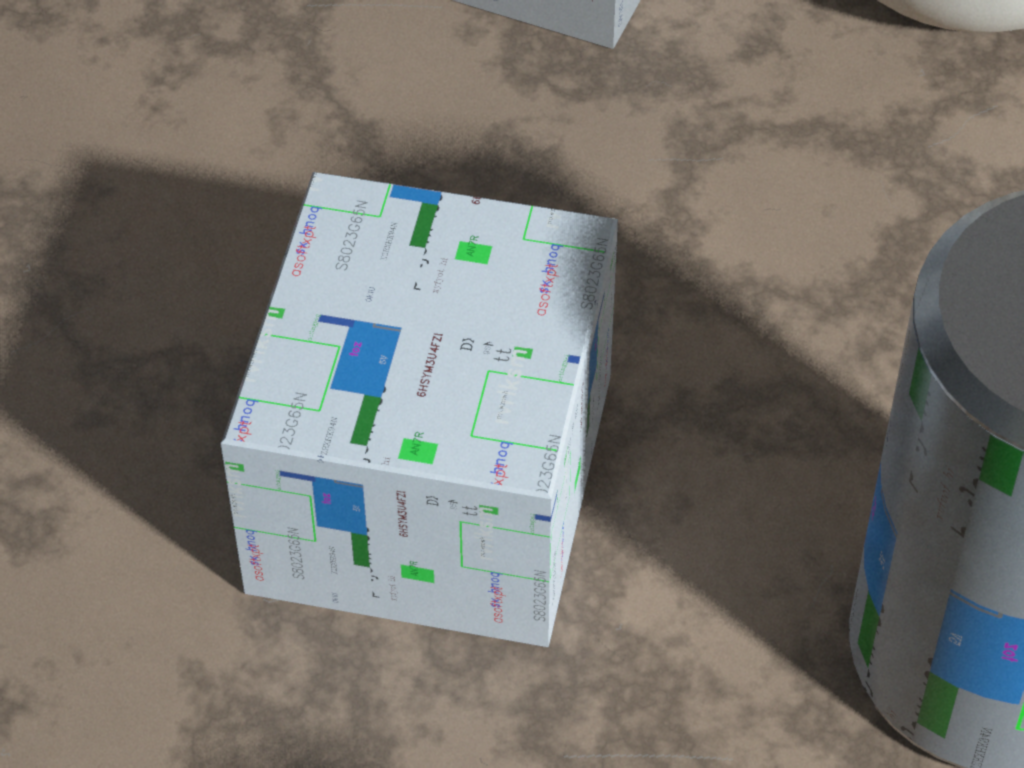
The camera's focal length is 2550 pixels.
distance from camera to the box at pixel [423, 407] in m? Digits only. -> 0.528
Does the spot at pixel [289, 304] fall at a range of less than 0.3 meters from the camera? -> nope
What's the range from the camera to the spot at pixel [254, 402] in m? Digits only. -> 0.529
